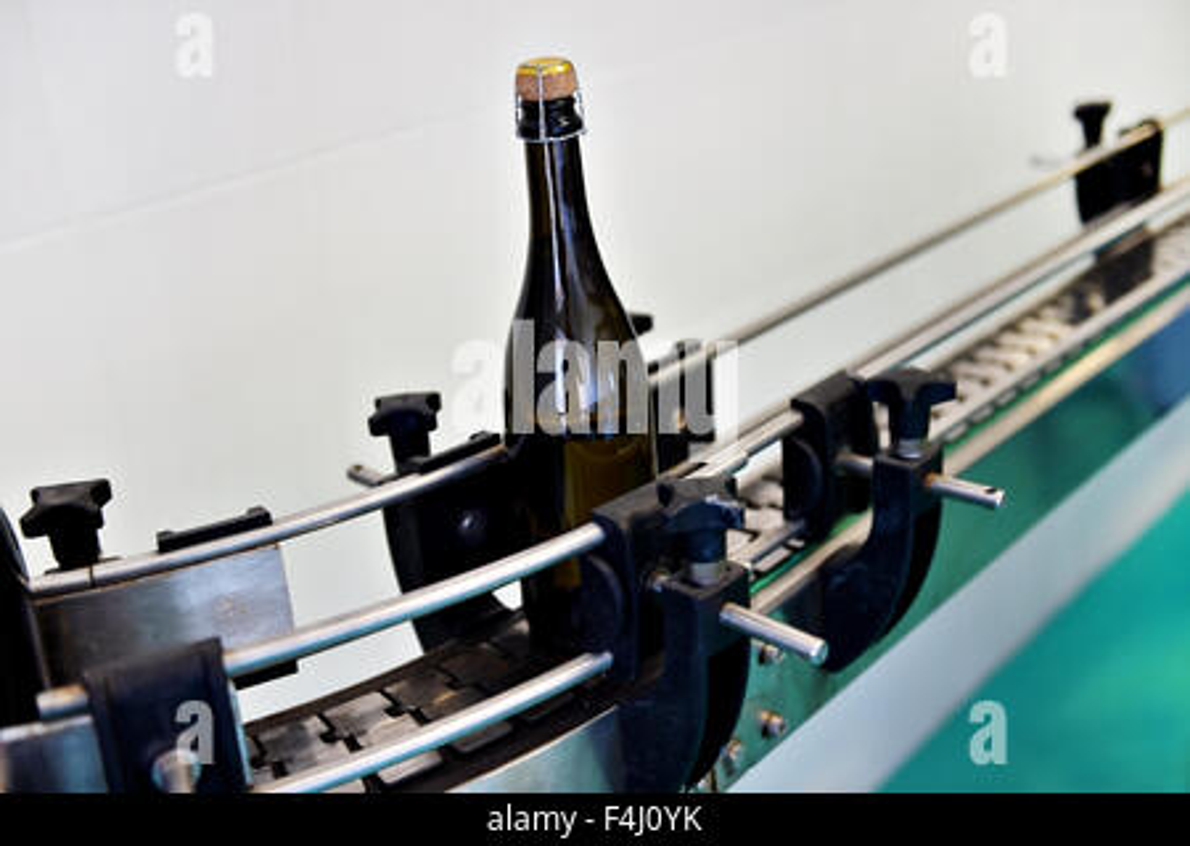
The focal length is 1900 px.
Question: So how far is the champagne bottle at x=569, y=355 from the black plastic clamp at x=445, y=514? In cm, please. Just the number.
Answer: 10.9

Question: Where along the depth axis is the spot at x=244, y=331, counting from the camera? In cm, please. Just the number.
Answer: 118.6

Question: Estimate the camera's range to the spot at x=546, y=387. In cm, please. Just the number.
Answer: 103.1

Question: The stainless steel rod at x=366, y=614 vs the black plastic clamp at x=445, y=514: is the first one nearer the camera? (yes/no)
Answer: Yes

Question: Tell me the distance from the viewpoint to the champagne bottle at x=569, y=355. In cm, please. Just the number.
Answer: 102.9

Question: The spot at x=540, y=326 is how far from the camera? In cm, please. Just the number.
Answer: 102.6

